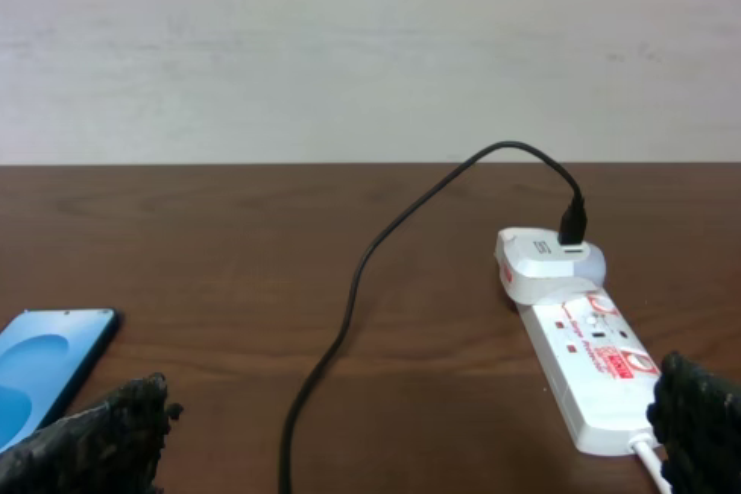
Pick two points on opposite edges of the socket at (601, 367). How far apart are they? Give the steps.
True size ≈ 6.4 cm
Endpoints: (551, 389), (644, 350)
Size in the image = sqrt((644 - 551)^2 + (389 - 350)^2) = 101 px
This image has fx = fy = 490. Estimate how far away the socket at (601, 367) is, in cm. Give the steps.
Depth = focal length * true size / size in the image = 490 * 6.4 / 101 = 31.0 cm
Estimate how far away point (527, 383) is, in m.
0.312
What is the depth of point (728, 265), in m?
0.426
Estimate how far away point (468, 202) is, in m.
0.523
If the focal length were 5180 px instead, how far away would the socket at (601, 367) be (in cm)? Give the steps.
Depth = focal length * true size / size in the image = 5180 * 6.4 / 101 = 328.2 cm
